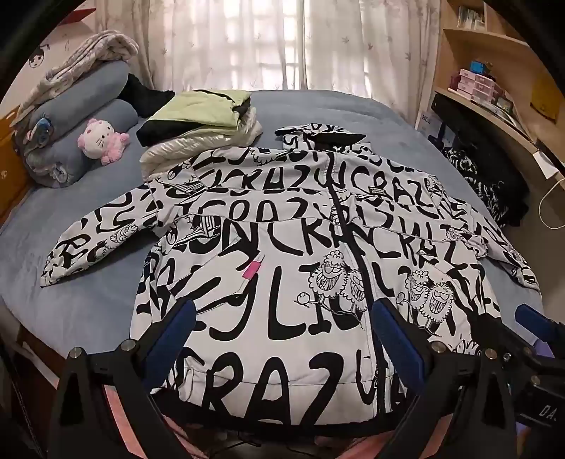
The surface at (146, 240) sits 0.35 metres from the camera.
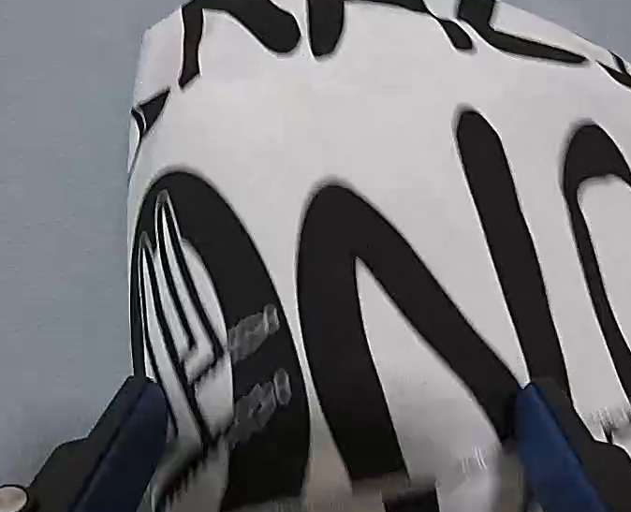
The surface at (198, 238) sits 0.12 metres from the camera.
